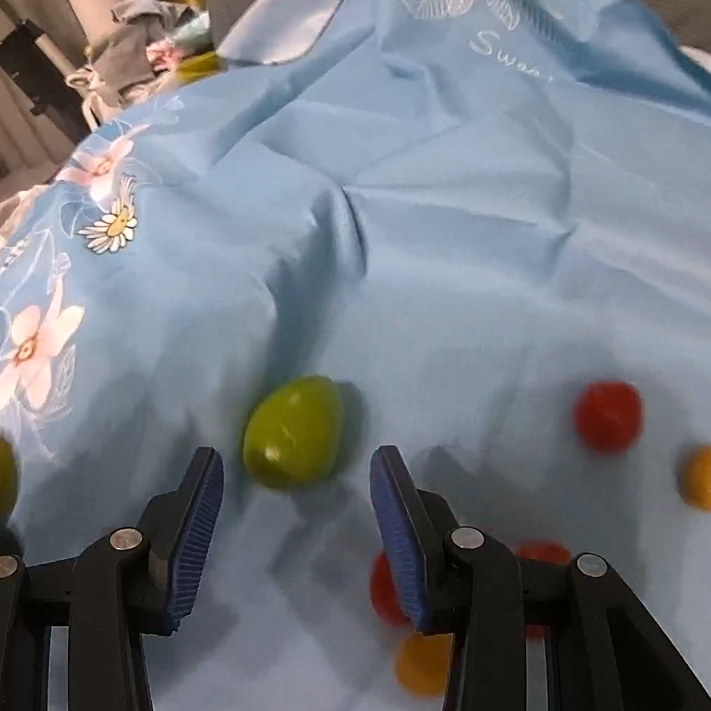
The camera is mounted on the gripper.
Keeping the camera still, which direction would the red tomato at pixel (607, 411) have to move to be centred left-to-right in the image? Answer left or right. left
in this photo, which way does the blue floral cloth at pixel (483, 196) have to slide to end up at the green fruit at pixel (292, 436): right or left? left
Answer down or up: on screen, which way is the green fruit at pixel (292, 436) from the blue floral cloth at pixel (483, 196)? down
